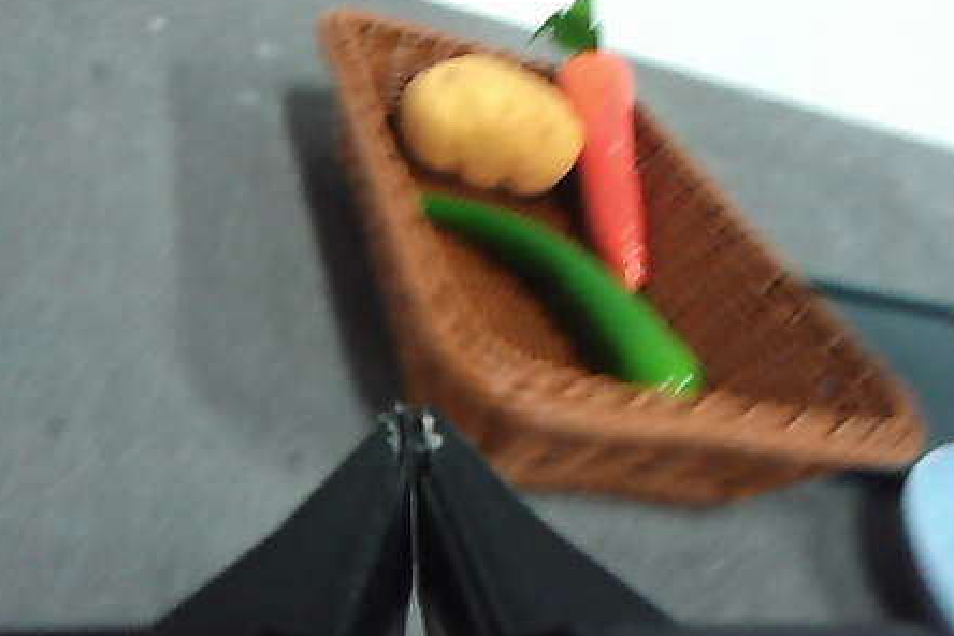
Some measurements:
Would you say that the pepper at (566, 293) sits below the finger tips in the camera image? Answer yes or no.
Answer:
No.
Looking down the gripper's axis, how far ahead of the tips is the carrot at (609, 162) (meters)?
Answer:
Around 0.349m forward.
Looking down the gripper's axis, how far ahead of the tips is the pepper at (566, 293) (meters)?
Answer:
Around 0.253m forward.
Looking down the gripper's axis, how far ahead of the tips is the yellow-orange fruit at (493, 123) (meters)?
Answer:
Around 0.331m forward.
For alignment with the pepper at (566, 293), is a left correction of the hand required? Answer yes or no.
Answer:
no
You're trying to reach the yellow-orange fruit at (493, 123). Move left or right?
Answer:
It's right for the yellow-orange fruit at (493, 123).
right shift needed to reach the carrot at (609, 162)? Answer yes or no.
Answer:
yes
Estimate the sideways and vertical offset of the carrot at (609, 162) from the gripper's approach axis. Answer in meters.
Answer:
Go 0.096m right and 0.058m down.
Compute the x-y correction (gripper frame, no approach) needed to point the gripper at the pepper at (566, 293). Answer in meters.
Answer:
It's 0.063m right and 0.087m down.
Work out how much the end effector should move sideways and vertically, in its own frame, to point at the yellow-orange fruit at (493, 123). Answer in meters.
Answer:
Go 0.037m right and 0.035m down.
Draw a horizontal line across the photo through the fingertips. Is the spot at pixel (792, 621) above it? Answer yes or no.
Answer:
No.
